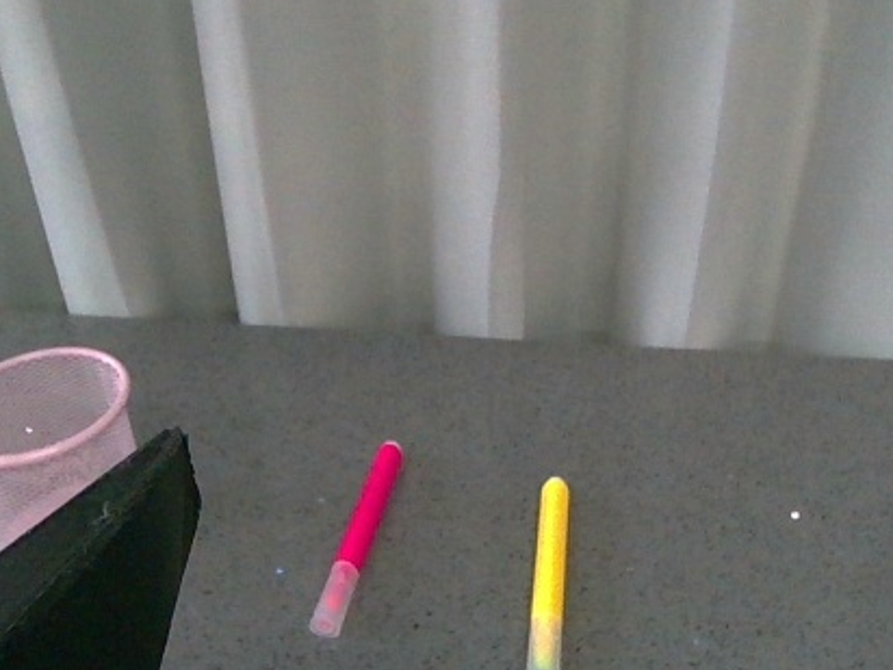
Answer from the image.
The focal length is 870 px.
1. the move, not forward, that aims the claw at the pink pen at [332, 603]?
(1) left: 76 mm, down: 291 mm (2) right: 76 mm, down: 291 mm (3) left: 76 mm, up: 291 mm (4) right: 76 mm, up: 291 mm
1
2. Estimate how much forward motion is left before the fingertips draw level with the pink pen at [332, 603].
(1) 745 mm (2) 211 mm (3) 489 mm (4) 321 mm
2
